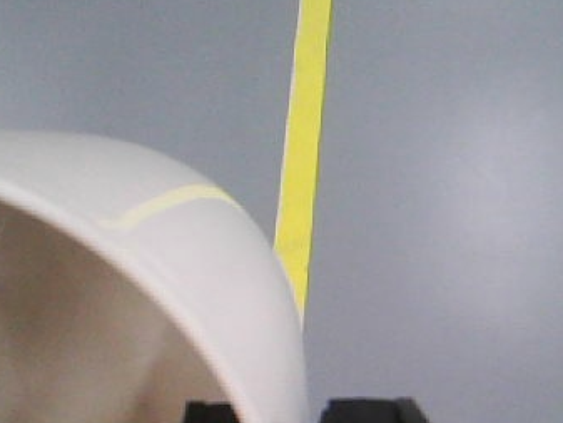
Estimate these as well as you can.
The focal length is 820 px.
Of the white bin at (17,365) and the spot at pixel (134,56), the more remote from the camera is the spot at pixel (134,56).
The spot at pixel (373,114) sits 1.34 metres from the camera.
The distance separating the spot at pixel (555,254) and the white bin at (17,365) is roughly 1.11 metres.
The spot at pixel (116,45) sits 1.43 metres from the camera.
Behind the spot at pixel (192,253), at a greater camera distance, sits the spot at pixel (555,254), by 1.09 metres.
The spot at pixel (29,19) appears at a camera distance of 1.47 metres.
